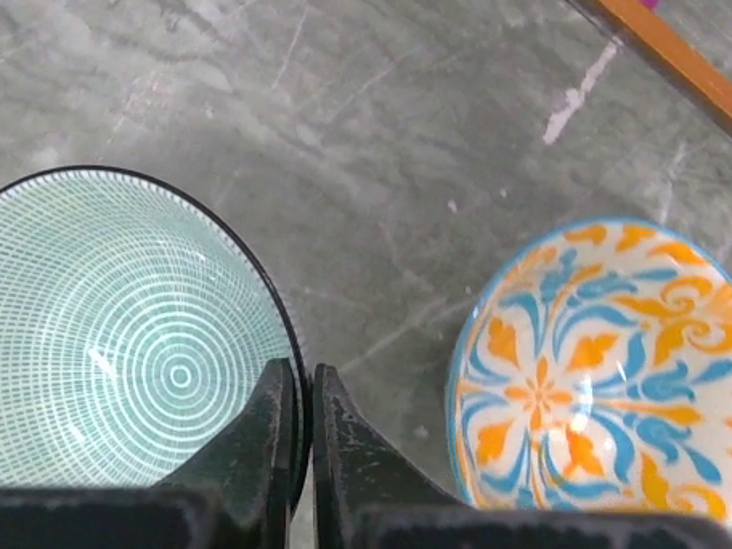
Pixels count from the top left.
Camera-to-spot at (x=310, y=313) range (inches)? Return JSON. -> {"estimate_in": 9.0}
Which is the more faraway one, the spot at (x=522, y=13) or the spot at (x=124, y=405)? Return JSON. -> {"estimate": "spot at (x=522, y=13)"}
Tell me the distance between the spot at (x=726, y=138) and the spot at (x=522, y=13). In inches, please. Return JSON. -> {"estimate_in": 4.3}
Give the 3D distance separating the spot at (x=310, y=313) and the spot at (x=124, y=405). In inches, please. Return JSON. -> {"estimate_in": 3.1}
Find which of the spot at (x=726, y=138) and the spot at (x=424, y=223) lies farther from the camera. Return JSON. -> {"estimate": "spot at (x=726, y=138)"}
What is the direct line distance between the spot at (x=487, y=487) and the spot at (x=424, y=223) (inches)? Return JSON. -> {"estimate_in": 3.9}
